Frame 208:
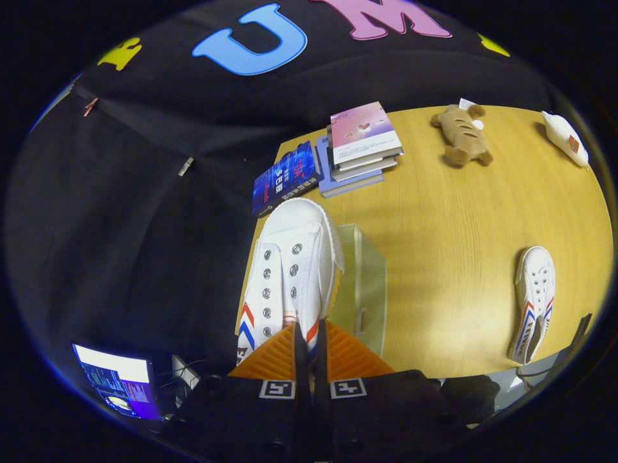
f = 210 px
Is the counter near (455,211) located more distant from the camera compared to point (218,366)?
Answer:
Nope
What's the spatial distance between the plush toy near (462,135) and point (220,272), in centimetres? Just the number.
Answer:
111.0
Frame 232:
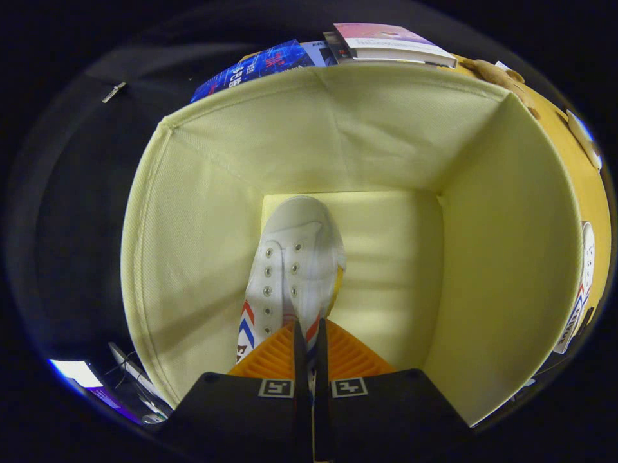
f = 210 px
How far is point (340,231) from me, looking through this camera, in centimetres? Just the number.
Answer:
21.9
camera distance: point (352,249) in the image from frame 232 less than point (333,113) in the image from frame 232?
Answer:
Nope
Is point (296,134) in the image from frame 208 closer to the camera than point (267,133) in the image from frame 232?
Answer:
Nope
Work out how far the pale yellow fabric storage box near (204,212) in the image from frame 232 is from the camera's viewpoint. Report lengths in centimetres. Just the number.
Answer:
14.1
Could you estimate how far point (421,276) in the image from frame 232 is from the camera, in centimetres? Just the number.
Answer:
18.9
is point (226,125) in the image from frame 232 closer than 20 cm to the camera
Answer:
Yep
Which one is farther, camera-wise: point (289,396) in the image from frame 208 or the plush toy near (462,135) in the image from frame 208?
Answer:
plush toy near (462,135) in the image from frame 208
